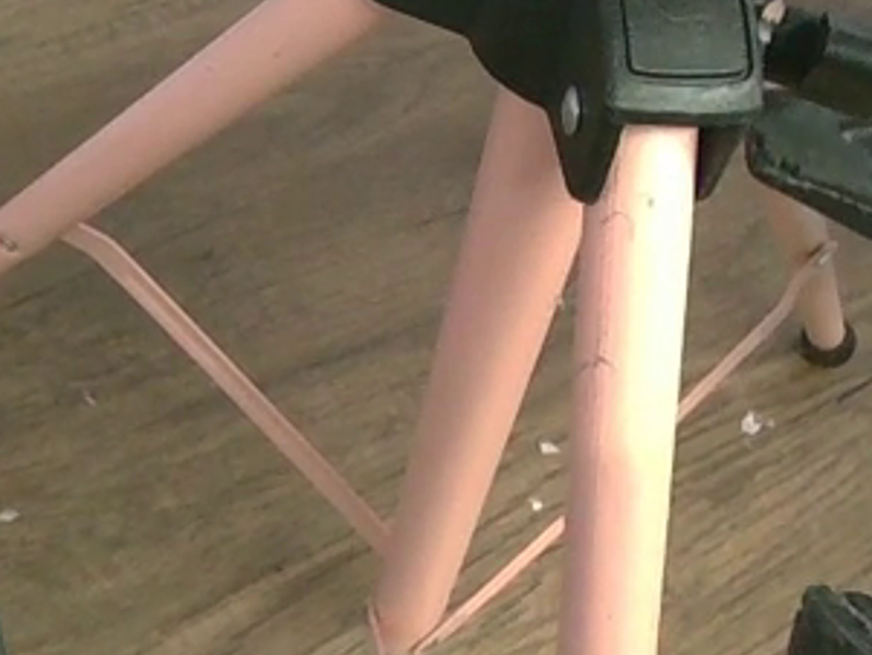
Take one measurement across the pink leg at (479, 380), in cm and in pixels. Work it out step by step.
Physical size ≈ 1.8 cm
Opposite edges: (433, 369), (525, 391)
Apparent size = √((525 - 433)² + (391 - 369)²) = 95 px
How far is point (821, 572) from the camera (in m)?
0.376
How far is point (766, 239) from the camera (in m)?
0.471
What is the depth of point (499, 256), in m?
0.190
